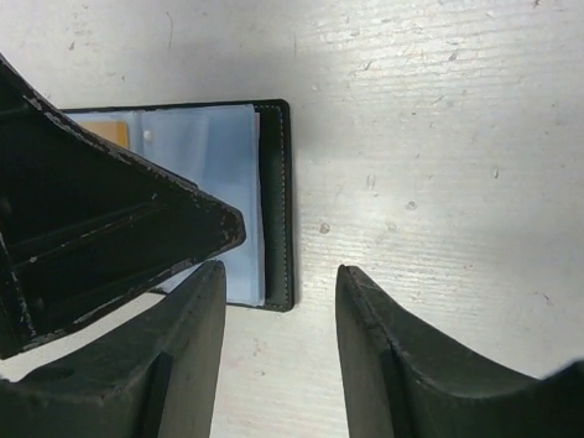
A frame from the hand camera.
Distance from camera: which is greater, pixel [423, 142] or pixel [186, 371]?
=> Pixel [423, 142], by depth.
Of pixel [31, 189] and pixel [574, 64], which sits deeper in the scene?
=> The more distant is pixel [574, 64].
Depth to pixel [506, 243], please.
=> Close to 9.1 inches.
Depth reading at pixel [81, 180]?
=> Looks like 6.2 inches.
